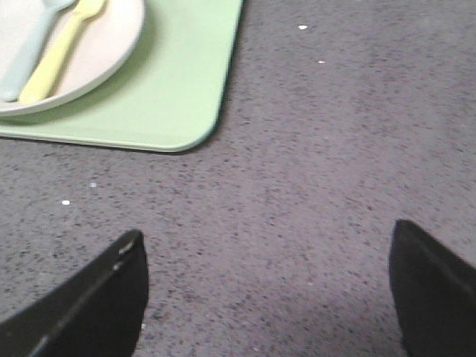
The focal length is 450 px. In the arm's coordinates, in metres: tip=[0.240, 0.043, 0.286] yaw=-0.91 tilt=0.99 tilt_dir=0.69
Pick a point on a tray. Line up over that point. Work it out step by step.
Tray: at (190, 64)
Where the gripper would land: below the image
Offset right in the image ≈ -0.078 m
Offset up in the image ≈ 0.243 m
Image right, in the arm's axes = (cos(yaw), sin(yaw)) = (cos(-0.91), sin(-0.91)) = (0.614, -0.790)
Image up, in the arm's axes = (-sin(yaw), cos(yaw)) = (0.790, 0.614)
Move = offset right × image right + offset up × image up = -0.078 × (0.614, -0.790) + 0.243 × (0.790, 0.614) = (0.144, 0.211) m
Target = tip + move = (0.240, 0.043) + (0.144, 0.211) = (0.384, 0.254) m
Length of the move = √(0.144² + 0.211²) = 0.255 m
Lined up to begin with (within 0.02 m)? 0.255 ≥ 0.02, so no
